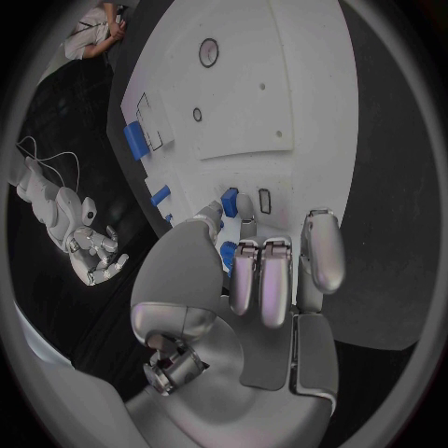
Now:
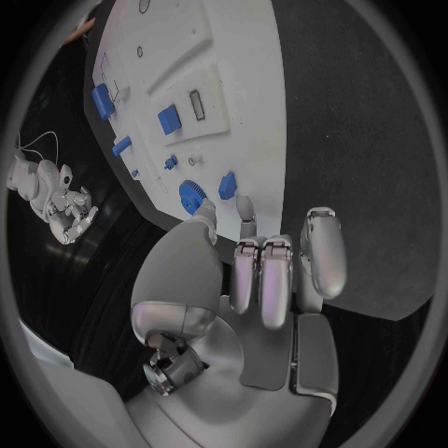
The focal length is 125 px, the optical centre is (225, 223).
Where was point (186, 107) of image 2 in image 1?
[250, 196]
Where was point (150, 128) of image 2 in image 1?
[196, 188]
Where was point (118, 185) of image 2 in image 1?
[135, 205]
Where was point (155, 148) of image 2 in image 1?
[198, 206]
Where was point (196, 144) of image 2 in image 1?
hidden
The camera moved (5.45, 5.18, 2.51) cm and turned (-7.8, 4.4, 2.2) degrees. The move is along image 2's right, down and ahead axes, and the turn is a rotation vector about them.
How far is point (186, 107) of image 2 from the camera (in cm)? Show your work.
In image 1: (250, 196)
Lens distortion: too large to triangulate
Depth ≈ 10.1 cm
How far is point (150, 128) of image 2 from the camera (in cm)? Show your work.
In image 1: (196, 188)
Lens distortion: too large to triangulate
Depth ≈ 15.4 cm
